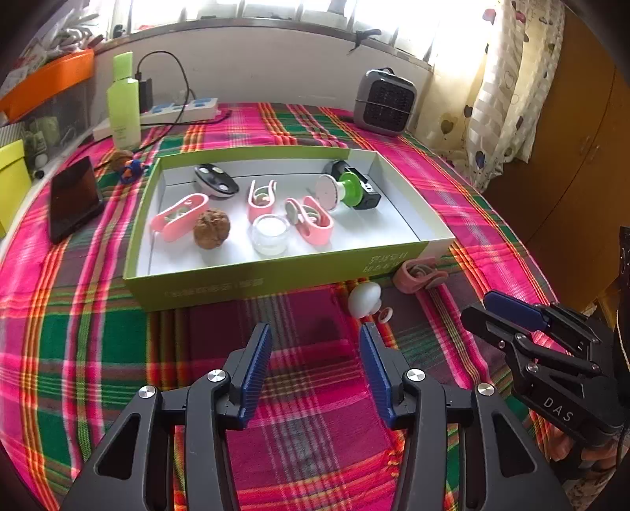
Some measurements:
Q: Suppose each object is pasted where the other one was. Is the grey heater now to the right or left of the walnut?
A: Left.
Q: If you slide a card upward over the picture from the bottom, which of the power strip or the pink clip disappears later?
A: The power strip.
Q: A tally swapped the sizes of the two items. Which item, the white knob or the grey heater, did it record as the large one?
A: The white knob.
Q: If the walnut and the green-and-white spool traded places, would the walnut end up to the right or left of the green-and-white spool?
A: Right.
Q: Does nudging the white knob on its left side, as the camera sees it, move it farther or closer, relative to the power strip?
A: Farther.
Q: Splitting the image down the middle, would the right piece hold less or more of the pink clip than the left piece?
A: More.
